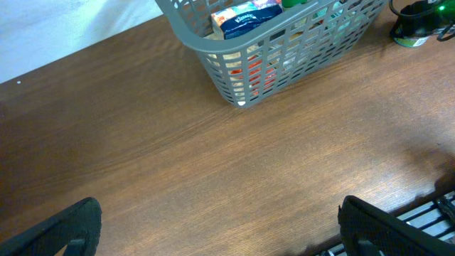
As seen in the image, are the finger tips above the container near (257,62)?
no

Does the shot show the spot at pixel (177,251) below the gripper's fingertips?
yes

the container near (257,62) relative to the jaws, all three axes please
right by 4.8 centimetres, up by 0.0 centimetres and forward by 32.3 centimetres

